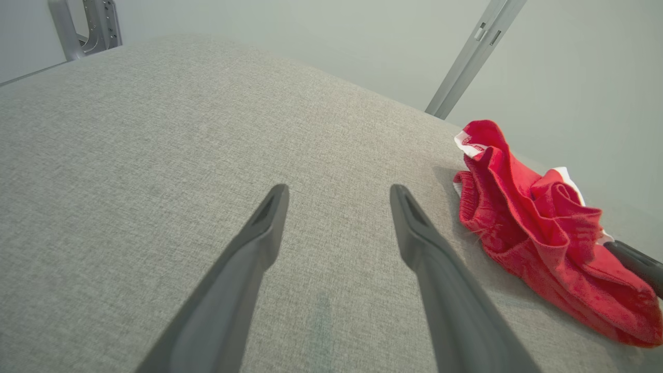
- Which object has the greater depth, the spot at pixel column 387, row 141 or the garment located at column 538, row 228?
- the spot at pixel column 387, row 141
- Can you tell how far the spot at pixel column 311, row 253 is from the camera (millimeters)? A rough figure will do.
- 168 mm
- Along the viewing direction, how far away is the spot at pixel column 464, row 245 (millimeters)? A rough figure will do.
- 210 mm
- Say whether the spot at pixel column 558, row 247 sits closer to the lens than the spot at pixel column 393, row 19 does. True or false?
- true
- what depth is the spot at pixel column 138, row 180 at
Measure in millimeters. A rough figure will do.
- 168 mm
